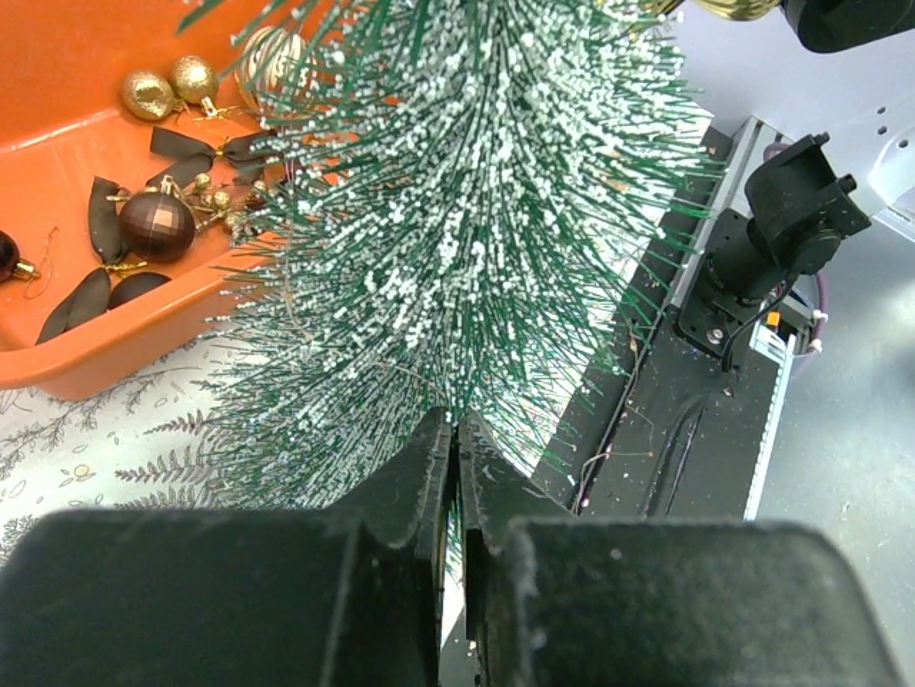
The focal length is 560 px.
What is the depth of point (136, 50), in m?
0.442
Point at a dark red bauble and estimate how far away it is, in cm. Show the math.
Pixel: (157, 225)
Edges: (157, 192), (157, 261)
Size in pixels = 261 - 192 = 69 px
True size ≈ 4.7 cm
Distance from the camera = focal length × true size / size in pixels = 560 × 4.7 / 69 = 38.1 cm
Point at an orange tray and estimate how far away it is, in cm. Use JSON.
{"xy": [67, 50], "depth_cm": 40.9}
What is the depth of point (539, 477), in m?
0.096
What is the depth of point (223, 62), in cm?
49.9
